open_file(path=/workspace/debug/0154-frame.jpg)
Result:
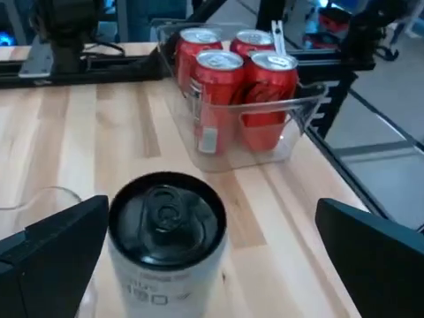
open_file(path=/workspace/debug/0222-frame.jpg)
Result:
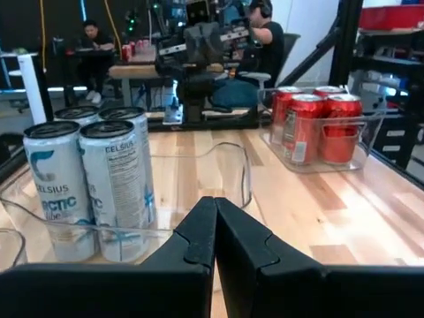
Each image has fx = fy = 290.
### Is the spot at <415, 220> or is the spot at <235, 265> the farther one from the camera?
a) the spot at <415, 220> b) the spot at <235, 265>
a)

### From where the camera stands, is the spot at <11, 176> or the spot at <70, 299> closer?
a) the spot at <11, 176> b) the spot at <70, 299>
b)

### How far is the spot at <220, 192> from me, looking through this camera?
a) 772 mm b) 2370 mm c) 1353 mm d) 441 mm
d)

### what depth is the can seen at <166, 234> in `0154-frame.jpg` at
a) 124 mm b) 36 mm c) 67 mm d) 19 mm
a)

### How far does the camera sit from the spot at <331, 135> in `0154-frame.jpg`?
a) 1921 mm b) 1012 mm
a)

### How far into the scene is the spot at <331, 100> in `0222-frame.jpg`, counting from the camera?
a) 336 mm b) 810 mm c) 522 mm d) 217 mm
c)

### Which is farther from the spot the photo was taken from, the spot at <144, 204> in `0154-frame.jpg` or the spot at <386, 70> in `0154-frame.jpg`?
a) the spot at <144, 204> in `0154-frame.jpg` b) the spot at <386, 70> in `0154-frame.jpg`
b)

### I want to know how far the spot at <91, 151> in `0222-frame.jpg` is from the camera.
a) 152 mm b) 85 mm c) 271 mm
c)

